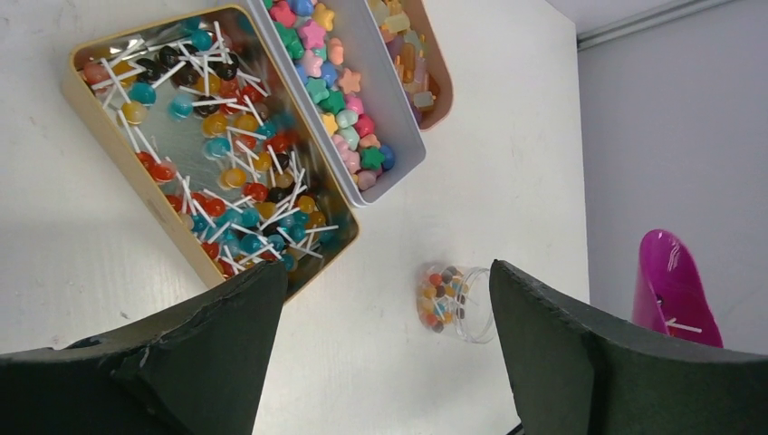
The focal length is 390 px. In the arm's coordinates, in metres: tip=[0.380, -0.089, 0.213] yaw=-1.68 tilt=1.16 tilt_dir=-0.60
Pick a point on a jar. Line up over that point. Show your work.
Jar: at (452, 289)
Going straight down, the gripper lands at: (203, 259)
Gap right in the picture ≈ 0.278 m
Gap up in the picture ≈ -0.039 m
Picture right, in the arm's axes = (cos(yaw), sin(yaw)) = (cos(-1.68), sin(-1.68)) = (-0.109, -0.994)
Picture up, in the arm's axes = (-sin(yaw), cos(yaw)) = (0.994, -0.109)
Move = gap right × picture right + gap up × picture up = 0.278 × (-0.109, -0.994) + (-0.039) × (0.994, -0.109) = (-0.069, -0.272) m
Goal = tip + move = (0.380, -0.089) + (-0.069, -0.272) = (0.311, -0.361) m
Length of the move = √((-0.069)² + (-0.272)²) = 0.281 m
Lined up before moving (within 0.02 m)? 0.281 ≥ 0.02, so no
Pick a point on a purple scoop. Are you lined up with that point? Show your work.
Purple scoop: at (670, 299)
Going straight down, the gripper lands at: (203, 259)
Gap right in the picture ≈ 0.255 m
Gap up in the picture ≈ -0.029 m
Picture right, in the arm's axes = (cos(yaw), sin(yaw)) = (cos(-1.68), sin(-1.68)) = (-0.109, -0.994)
Picture up, in the arm's axes = (-sin(yaw), cos(yaw)) = (0.994, -0.109)
Move = gap right × picture right + gap up × picture up = 0.255 × (-0.109, -0.994) + (-0.029) × (0.994, -0.109) = (-0.057, -0.250) m
Goal = tip + move = (0.380, -0.089) + (-0.057, -0.250) = (0.323, -0.339) m
Length of the move = √((-0.057)² + (-0.250)²) = 0.256 m
Lined up (within 0.02 m)? 0.256 ≥ 0.02, so no
